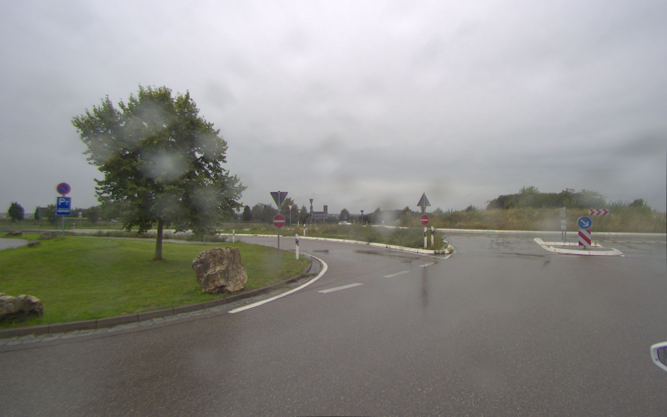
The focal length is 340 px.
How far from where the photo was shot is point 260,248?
66.0 ft

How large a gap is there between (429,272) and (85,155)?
55.8ft

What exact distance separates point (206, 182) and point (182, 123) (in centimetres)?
260

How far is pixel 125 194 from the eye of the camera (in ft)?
34.9

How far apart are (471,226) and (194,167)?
98.5 ft

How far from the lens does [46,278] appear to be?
802 centimetres

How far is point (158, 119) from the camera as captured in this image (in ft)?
33.2

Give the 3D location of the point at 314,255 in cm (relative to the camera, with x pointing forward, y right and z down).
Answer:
(1573, -97, 197)

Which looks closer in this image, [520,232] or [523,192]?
[520,232]

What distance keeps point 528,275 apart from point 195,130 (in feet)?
35.2

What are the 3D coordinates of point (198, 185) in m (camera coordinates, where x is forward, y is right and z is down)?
(12.11, -4.87, -0.88)

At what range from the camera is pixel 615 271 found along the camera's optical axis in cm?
989

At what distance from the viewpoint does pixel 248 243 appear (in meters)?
24.8

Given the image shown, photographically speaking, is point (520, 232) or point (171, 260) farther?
point (520, 232)

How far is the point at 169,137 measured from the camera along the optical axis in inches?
445

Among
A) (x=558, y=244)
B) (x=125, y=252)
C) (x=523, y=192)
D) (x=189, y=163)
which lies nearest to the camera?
(x=189, y=163)

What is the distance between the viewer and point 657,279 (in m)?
8.64

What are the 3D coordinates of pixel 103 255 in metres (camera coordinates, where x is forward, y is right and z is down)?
(11.50, -7.83, 1.44)

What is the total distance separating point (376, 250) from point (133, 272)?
53.8 feet

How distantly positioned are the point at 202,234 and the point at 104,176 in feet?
10.3

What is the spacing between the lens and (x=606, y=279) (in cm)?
841

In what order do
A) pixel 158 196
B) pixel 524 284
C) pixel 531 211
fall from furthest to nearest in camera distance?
pixel 531 211
pixel 158 196
pixel 524 284

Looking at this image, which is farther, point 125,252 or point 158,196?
point 125,252
